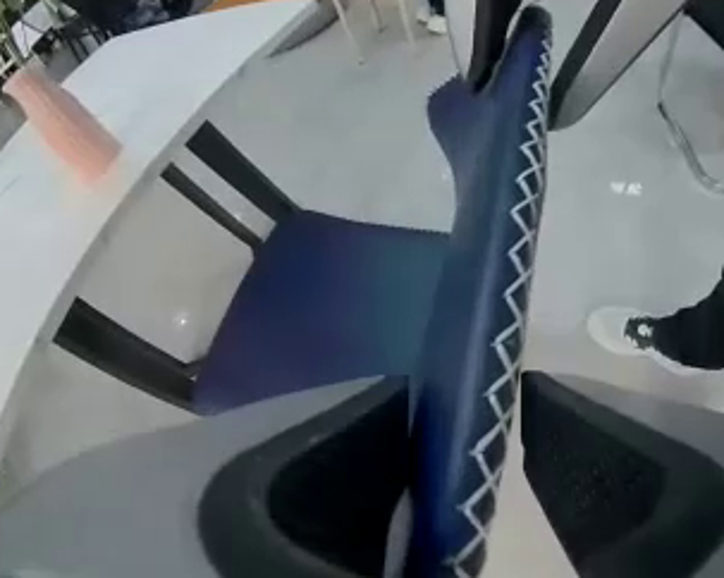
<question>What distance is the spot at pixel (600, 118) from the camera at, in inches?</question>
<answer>about 39.2 in</answer>
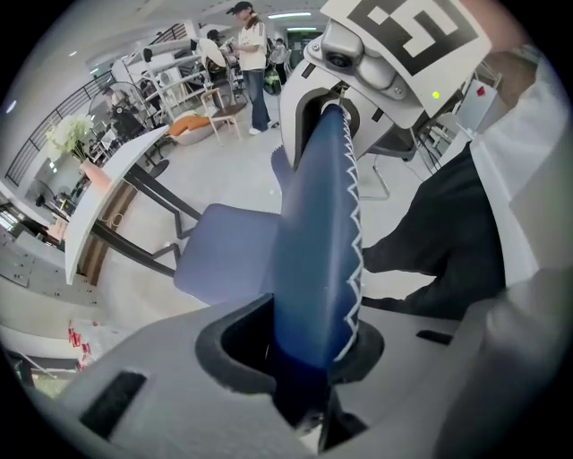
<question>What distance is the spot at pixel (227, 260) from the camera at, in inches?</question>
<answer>about 17.3 in</answer>
